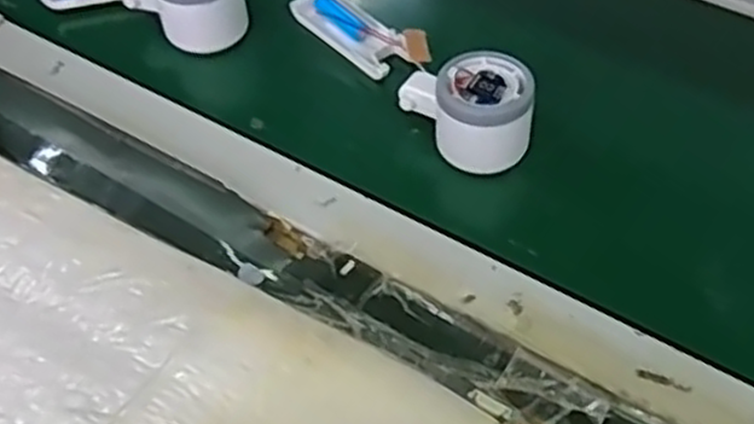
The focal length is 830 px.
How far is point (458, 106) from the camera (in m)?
0.486
